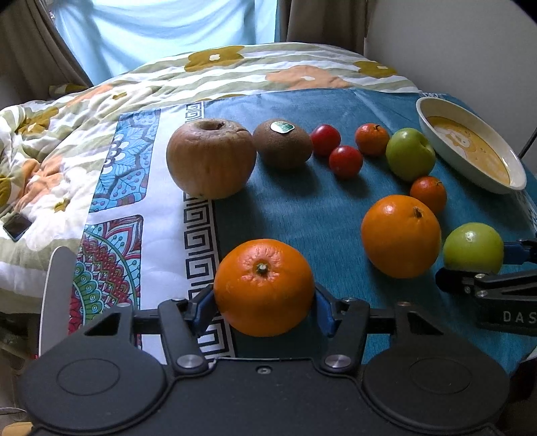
1. Facing the camera, which way do I nudge the orange at (263, 286) so it gets nearer the green apple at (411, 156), my left or right?
A) right
B) left
B
2. The arm sets a ruler down so it separates the orange at (263, 286) from the green apple. Which side of the ruler is the green apple on in the image, left or right?
A) left
B) right
B
3. Ranked by vertical place in the image, with rank 1 nearest the top edge, which of the green apple or the orange at (263, 286) has the higher-numbered rank?
A) the orange
B) the green apple
A
